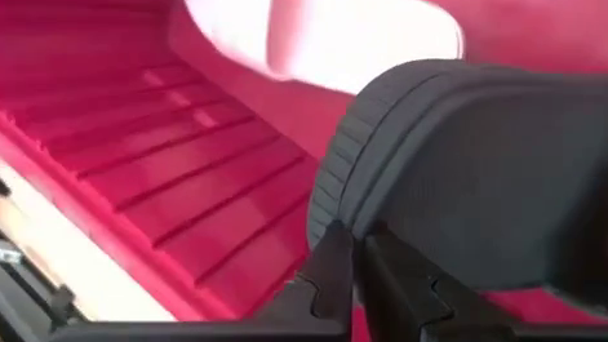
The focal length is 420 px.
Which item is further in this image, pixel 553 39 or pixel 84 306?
pixel 84 306

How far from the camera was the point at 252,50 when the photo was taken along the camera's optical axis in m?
0.313

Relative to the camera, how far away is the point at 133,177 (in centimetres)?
26.5

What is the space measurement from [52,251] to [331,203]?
2.006ft

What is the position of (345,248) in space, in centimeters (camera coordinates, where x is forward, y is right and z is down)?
(8.6, 0.9, 1.6)

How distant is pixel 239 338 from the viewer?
3.5 centimetres

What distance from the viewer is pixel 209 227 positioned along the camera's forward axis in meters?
0.260

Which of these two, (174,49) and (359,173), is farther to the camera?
(174,49)

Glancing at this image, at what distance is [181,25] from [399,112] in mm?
346

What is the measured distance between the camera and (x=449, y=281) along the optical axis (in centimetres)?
7.1

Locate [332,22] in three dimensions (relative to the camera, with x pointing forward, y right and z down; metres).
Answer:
(0.309, 0.021, -0.111)

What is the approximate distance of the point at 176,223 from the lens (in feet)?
0.823

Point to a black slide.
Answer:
[509, 174]

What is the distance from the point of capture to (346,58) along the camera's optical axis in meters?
0.311

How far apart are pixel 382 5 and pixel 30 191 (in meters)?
0.543

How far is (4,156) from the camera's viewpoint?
0.815 feet

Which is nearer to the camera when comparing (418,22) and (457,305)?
(457,305)

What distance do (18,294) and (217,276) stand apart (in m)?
0.585
